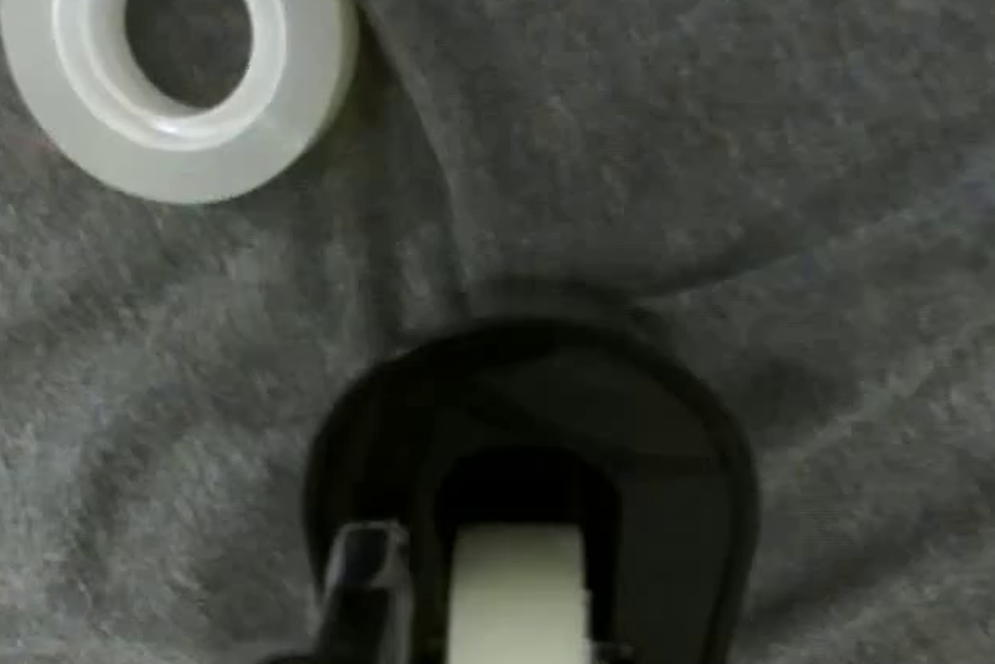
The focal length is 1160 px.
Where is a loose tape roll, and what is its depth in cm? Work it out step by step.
Location: (177, 33)
Opposite edges: (3, 39), (354, 39)
Size in the image = 354 - 3 = 351 px
True size ~ 5.4 cm
Distance = focal length * true size / size in the image = 1160 * 5.4 / 351 = 17.8 cm
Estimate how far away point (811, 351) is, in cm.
21.0
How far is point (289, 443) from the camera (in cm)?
22.3
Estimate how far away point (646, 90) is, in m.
0.196
